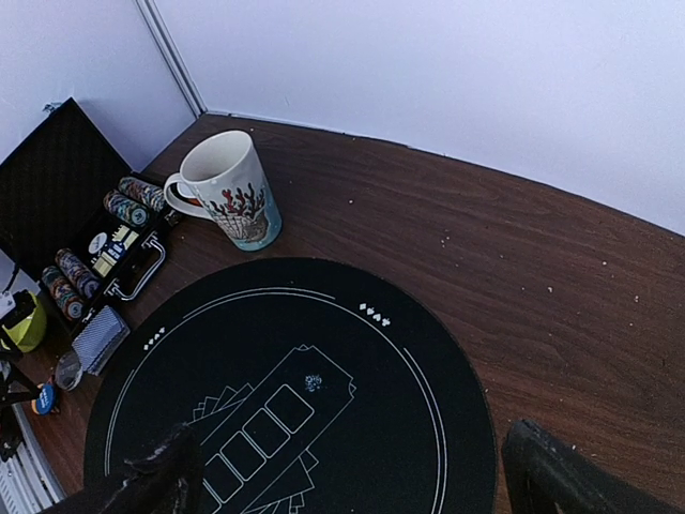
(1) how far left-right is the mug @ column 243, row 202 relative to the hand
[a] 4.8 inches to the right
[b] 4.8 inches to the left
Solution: b
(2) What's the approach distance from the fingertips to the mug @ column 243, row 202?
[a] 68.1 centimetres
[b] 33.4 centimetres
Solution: b
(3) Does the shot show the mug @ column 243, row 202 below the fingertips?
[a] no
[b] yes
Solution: a
